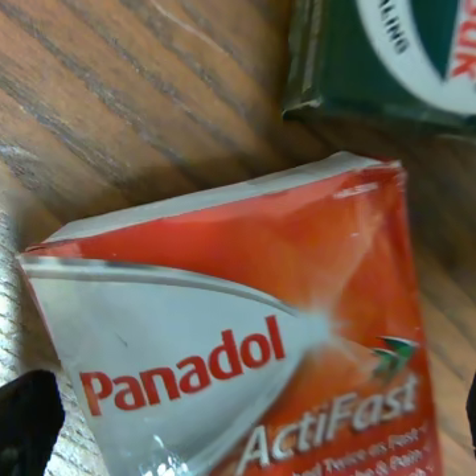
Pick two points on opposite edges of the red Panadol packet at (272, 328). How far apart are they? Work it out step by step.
True span ≈ 6.8 cm
Edge pixels: (60, 355), (418, 310)
Span in the image = √((418 - 60)² + (355 - 310)²) = 361 px
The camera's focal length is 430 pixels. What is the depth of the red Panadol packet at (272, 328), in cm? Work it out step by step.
Depth = focal length · true span / span in the image = 430 · 6.8 / 361 = 8.1 cm
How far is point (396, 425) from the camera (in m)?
0.088
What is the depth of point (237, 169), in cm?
10.7
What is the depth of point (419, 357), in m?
0.088
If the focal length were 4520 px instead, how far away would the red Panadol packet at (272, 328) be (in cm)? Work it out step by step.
Depth = focal length · true span / span in the image = 4520 · 6.8 / 361 = 85.1 cm
